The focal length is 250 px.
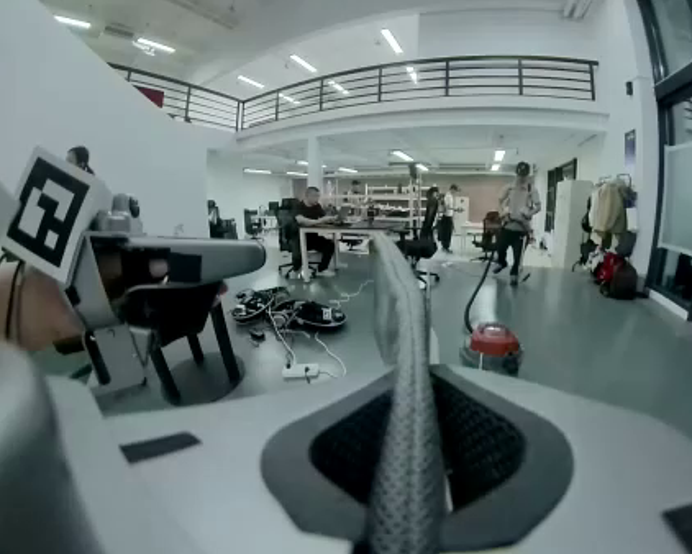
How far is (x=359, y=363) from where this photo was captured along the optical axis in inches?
68.48

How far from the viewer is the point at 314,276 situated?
3770mm

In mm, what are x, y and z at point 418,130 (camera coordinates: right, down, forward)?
(1241, -2752, 3965)

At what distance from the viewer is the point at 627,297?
1734 millimetres

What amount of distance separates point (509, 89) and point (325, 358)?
482.2 centimetres

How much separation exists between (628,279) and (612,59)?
3.426 meters

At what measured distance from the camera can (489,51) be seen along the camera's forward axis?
275.3 cm

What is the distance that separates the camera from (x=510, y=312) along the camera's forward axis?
207.5 centimetres

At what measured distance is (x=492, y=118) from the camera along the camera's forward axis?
298.5 centimetres

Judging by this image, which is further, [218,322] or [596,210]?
[596,210]

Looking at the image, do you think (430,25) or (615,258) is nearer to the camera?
(615,258)

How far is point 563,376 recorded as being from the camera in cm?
115.5

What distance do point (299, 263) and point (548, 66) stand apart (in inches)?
210.00

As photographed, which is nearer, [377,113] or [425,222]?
[425,222]

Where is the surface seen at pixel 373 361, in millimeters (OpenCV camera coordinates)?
(172, 601, 1742)

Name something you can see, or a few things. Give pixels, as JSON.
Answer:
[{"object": "dust bag", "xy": [402, 367]}]

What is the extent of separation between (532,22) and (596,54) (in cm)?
136.0

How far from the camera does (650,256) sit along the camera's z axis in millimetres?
1590
